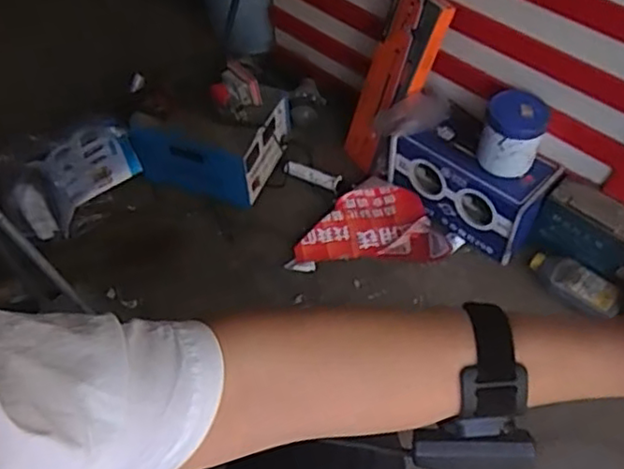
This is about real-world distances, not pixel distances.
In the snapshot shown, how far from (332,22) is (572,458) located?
44.67 inches

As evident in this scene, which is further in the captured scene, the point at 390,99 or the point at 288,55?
the point at 288,55

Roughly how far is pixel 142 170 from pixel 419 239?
62.6 cm

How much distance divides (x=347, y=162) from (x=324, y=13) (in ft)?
1.304

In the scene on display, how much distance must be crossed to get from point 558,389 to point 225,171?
111.9 cm

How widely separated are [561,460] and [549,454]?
0.022 metres

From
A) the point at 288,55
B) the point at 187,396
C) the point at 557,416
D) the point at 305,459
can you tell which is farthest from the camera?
the point at 288,55

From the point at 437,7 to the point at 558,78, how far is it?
0.920ft

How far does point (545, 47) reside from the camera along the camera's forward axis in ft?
4.028

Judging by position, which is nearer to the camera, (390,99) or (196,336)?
(196,336)

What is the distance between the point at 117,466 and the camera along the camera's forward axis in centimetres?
27.7

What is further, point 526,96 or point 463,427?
point 526,96

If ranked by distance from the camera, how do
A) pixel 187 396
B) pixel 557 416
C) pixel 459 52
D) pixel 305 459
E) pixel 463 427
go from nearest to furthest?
pixel 187 396
pixel 463 427
pixel 305 459
pixel 557 416
pixel 459 52

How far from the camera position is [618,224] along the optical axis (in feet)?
4.183

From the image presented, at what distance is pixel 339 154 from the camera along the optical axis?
5.178 ft

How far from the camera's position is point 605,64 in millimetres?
1167

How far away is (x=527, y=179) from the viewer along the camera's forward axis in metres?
1.347

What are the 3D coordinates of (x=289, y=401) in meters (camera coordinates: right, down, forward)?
(-0.012, 0.089, 0.348)

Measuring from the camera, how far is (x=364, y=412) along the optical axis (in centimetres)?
36.0

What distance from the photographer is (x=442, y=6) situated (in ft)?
4.292

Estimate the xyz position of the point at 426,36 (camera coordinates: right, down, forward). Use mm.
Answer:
(234, -403, 1336)

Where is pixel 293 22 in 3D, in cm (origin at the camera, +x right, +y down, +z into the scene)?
(-4.8, -56.2, 173.7)

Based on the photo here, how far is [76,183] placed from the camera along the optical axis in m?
1.422
